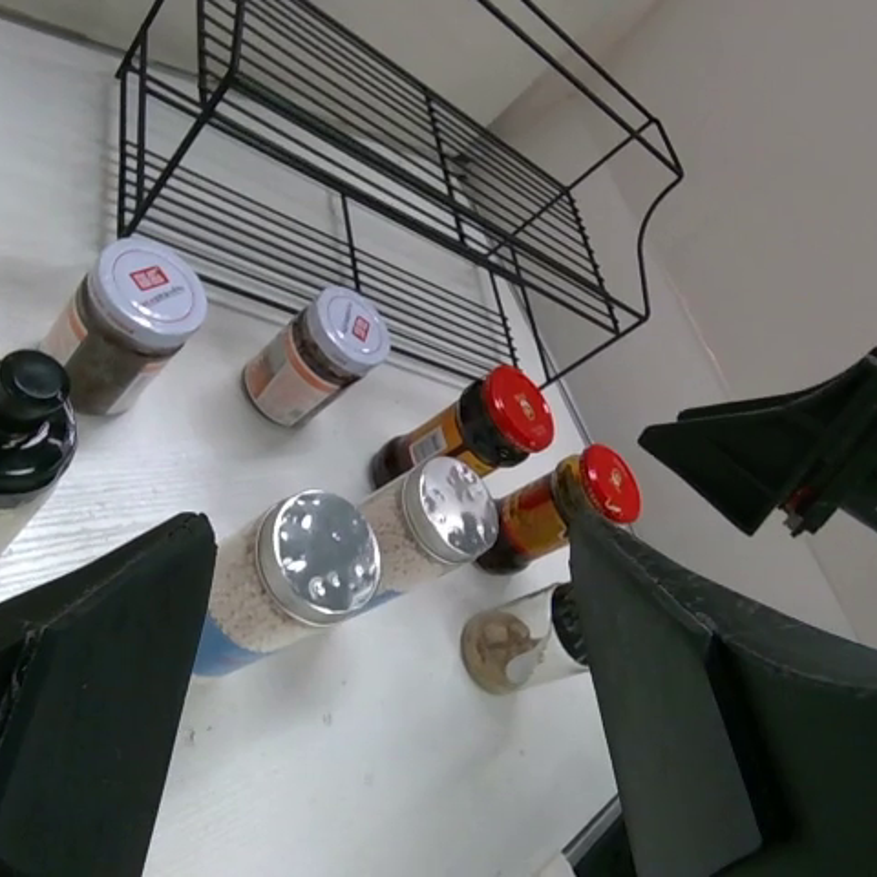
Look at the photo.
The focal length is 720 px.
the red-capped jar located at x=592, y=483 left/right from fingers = 13.4 centimetres to the right.
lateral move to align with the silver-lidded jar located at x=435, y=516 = 1.5 centimetres to the right.
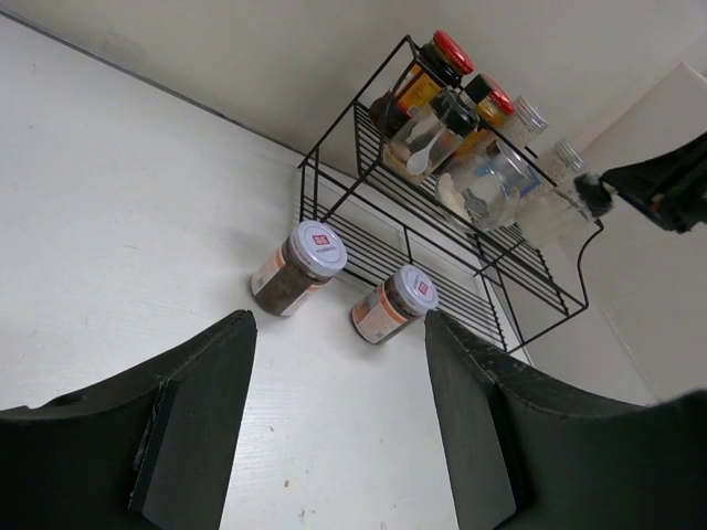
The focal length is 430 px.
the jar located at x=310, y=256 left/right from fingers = 3.6 centimetres to the left.
